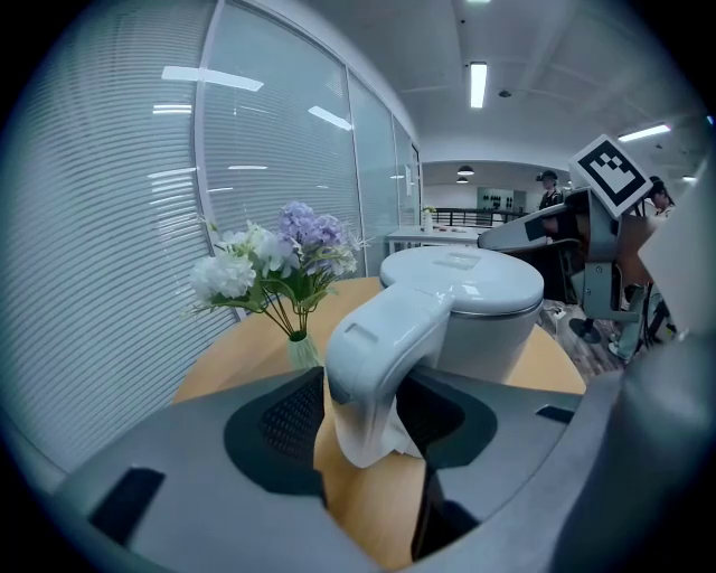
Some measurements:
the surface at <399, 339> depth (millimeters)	66
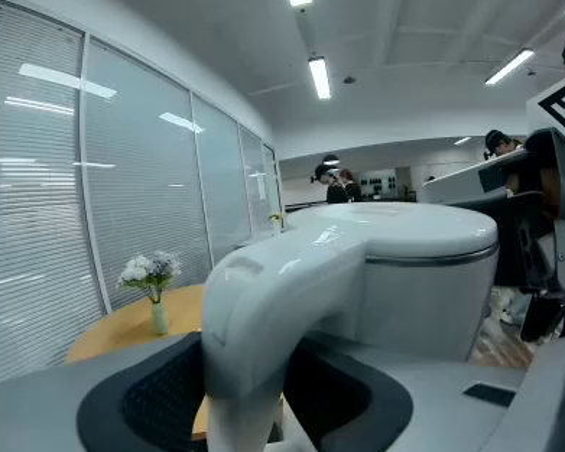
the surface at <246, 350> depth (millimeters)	66
